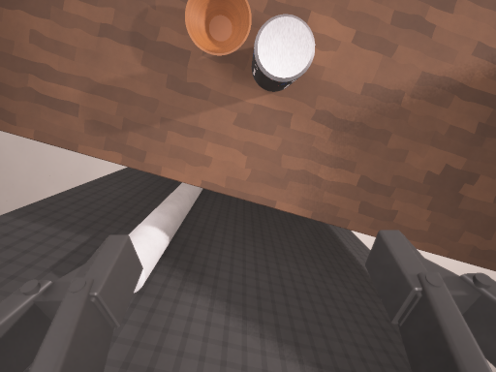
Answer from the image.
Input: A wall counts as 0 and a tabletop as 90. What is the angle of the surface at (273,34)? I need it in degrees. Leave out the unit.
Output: 90
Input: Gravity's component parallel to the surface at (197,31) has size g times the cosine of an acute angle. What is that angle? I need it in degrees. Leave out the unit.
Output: 37
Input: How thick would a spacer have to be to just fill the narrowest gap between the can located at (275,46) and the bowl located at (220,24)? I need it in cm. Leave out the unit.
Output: 2
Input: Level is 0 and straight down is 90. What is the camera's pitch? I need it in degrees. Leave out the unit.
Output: 76
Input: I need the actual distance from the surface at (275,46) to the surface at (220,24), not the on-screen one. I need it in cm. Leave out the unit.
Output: 14
